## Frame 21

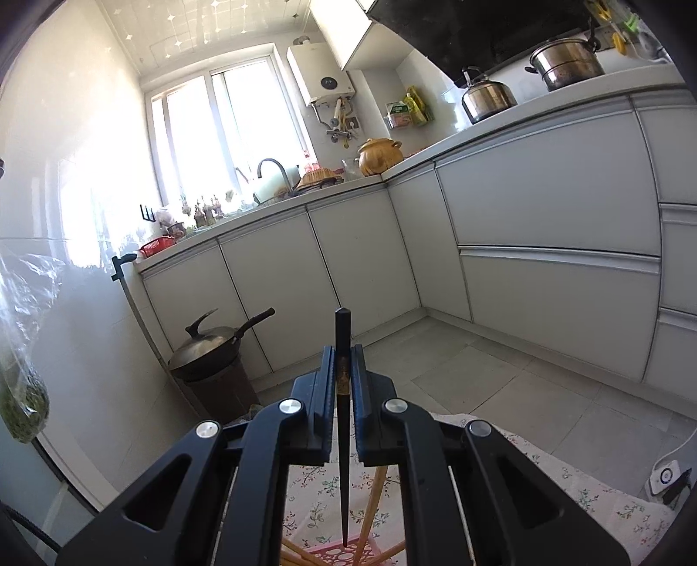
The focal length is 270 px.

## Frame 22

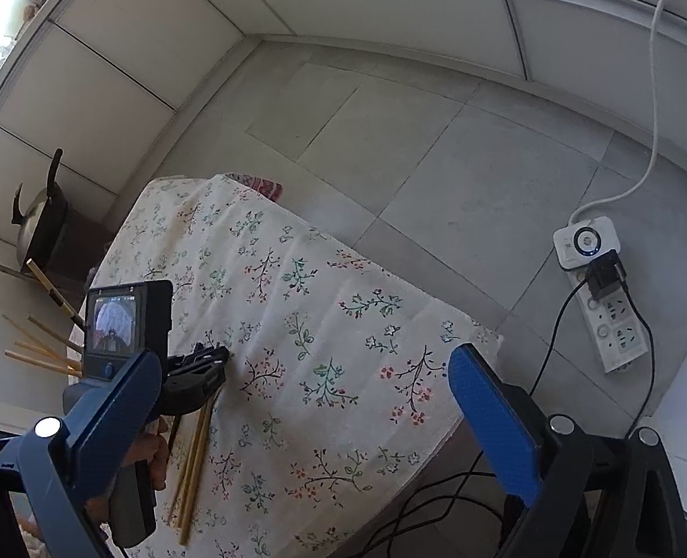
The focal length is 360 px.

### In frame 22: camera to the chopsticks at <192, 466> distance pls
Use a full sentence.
The chopsticks at <192, 466> are at a depth of 34 cm.

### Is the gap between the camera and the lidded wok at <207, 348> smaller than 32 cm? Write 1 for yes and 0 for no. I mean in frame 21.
0

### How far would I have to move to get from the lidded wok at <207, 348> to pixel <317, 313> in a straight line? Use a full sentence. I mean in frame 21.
Pixel <317, 313> lies at a distance from the lidded wok at <207, 348> of about 53 cm.

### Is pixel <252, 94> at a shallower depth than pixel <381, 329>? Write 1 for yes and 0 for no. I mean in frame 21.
0

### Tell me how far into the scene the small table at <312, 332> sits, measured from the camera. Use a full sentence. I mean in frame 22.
The estimated depth of the small table at <312, 332> from the camera is 33 cm.

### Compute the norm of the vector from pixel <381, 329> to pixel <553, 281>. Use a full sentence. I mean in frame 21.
The distance of pixel <381, 329> from pixel <553, 281> is about 87 cm.

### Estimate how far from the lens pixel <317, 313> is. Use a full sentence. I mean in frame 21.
Measured from the camera, pixel <317, 313> is 120 cm away.

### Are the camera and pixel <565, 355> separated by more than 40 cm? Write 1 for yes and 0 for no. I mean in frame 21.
1

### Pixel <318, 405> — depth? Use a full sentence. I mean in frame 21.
Seen from the camera, pixel <318, 405> lies at a depth of 8 cm.

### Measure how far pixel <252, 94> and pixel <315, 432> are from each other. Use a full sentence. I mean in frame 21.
As the crow flies, pixel <252, 94> to pixel <315, 432> is 221 cm.

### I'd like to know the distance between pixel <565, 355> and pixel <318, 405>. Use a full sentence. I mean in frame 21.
Pixel <565, 355> and pixel <318, 405> are 85 cm apart.

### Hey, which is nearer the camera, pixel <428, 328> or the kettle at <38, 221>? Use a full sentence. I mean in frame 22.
When pixel <428, 328> and the kettle at <38, 221> are compared by distance to the camera, the closer is pixel <428, 328>.

